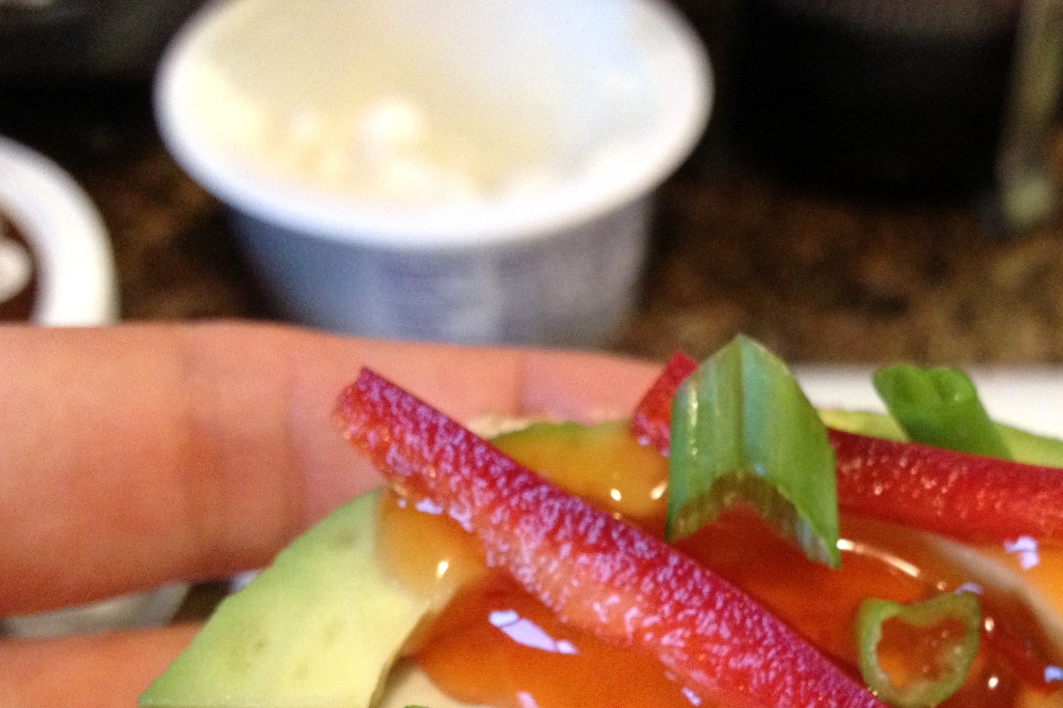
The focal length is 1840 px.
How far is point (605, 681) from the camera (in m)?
0.116
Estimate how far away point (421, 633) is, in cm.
11.7
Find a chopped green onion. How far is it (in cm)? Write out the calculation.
Position in the image: (752, 451)
Edge pixels: (701, 365), (828, 566)
Apparent span = √((828 − 701)² + (566 − 365)²) = 238 px
True span ≈ 1.5 cm
Distance = focal length × true span ÷ apparent span = 1840 × 1.5 ÷ 238 = 11.6 cm
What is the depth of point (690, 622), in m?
0.114
